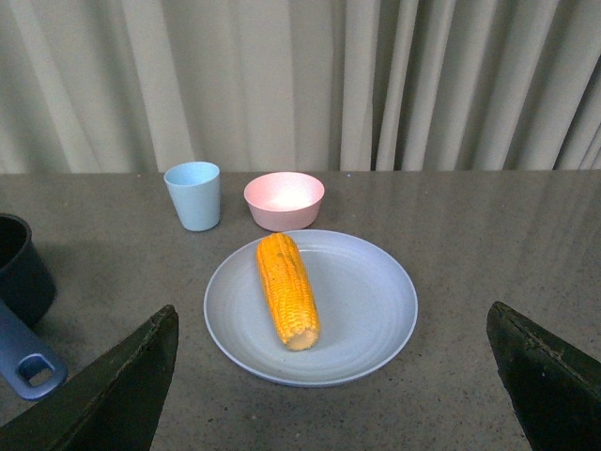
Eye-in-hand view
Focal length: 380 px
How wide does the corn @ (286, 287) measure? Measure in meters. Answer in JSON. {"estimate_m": 0.045}
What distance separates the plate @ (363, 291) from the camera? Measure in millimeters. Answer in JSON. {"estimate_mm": 427}
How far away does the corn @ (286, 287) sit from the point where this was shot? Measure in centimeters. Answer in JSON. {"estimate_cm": 37.2}
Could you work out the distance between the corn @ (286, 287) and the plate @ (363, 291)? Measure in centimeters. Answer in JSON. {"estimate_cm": 10.3}
